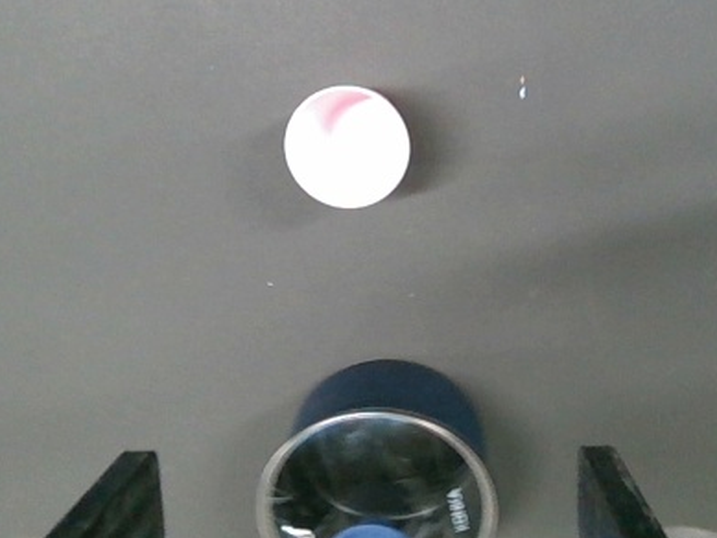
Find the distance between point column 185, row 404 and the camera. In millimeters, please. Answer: Roughly 615 millimeters.
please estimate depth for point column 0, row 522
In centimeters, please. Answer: About 67.8 centimeters.
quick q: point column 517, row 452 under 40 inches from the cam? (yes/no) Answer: yes
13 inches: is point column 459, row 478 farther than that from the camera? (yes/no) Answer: yes
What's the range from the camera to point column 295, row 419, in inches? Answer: 23.6 inches from the camera.
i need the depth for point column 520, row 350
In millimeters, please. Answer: 564 millimeters or so.
